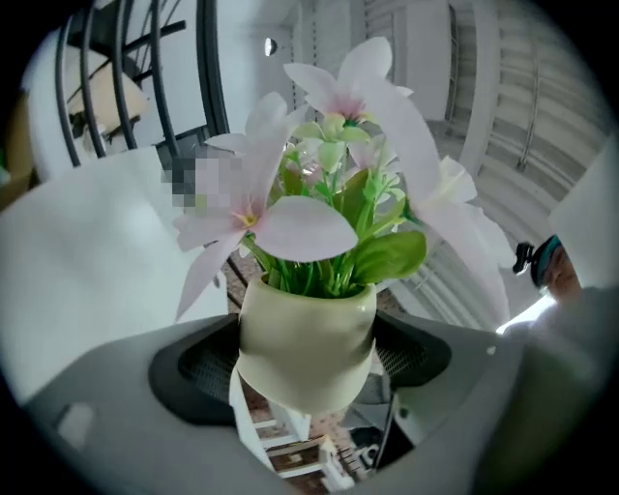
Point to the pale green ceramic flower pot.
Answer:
(307,338)

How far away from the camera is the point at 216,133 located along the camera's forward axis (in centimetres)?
43.5
